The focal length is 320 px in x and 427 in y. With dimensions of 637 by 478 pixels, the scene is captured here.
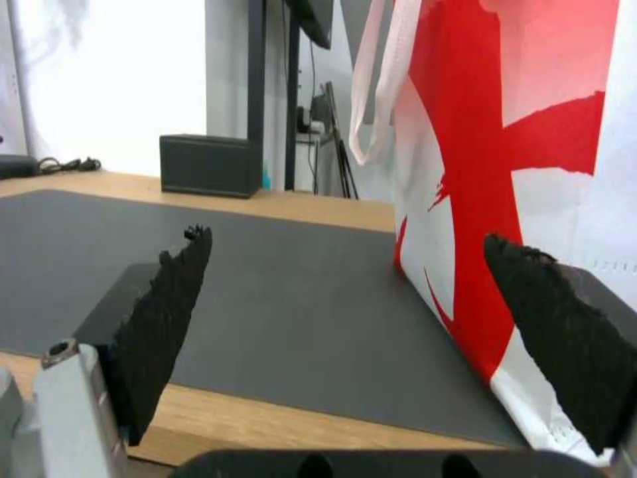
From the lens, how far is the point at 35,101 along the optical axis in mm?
898

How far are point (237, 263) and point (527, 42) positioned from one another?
37.4cm

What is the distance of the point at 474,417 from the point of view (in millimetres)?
256

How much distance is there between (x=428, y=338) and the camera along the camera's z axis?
339mm

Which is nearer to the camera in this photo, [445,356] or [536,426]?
[536,426]

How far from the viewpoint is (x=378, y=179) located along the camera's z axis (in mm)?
2979

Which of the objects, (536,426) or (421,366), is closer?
(536,426)

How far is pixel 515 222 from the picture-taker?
21.2 centimetres

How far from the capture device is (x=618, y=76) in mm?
164

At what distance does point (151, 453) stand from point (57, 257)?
0.315 metres

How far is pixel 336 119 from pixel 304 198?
6.758 ft

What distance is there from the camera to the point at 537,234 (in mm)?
200

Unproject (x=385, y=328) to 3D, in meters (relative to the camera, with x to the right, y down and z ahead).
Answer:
(0.071, 0.072, 0.350)

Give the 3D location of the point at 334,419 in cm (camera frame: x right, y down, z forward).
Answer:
(1.0, 10.3, 24.6)

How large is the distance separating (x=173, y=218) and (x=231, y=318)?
313 millimetres

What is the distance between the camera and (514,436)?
243mm

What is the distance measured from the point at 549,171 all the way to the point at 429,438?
15.6 centimetres

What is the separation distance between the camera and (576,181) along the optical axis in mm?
181

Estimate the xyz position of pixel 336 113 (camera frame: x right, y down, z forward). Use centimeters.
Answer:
(14.4, -84.2, 285.5)

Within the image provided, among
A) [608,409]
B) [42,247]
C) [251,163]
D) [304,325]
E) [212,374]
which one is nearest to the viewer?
[608,409]

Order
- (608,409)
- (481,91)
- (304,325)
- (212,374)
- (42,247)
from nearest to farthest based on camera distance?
(608,409) < (481,91) < (212,374) < (304,325) < (42,247)

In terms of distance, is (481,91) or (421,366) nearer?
(481,91)

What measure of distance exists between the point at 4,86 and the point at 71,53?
194 millimetres
